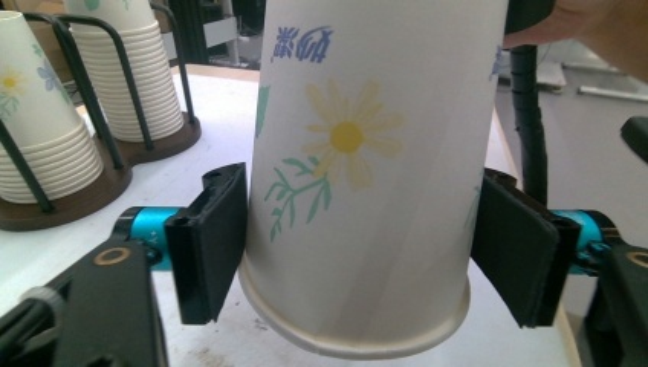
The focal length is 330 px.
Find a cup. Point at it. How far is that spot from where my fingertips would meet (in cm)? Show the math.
Where the fingertips would meet: at (352, 205), depth ≈ 11.4 cm
Cup: at (359, 153), depth ≈ 6.8 cm
Ahead = object depth - fingertip depth = 6.8 - 11.4 = -4.6 cm
Right of the fingertips ≈ -0.2 cm
Down from the fingertips ≈ -1.4 cm
Straight-line distance = √(ahead² + right² + down²) = √((-4.6)² + (-0.2)² + (-1.4)²) = 4.8 cm
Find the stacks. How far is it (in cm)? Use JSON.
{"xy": [46, 144], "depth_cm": 23.8}
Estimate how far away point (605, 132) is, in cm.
180.5
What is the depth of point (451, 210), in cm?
7.5
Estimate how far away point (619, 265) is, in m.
0.07
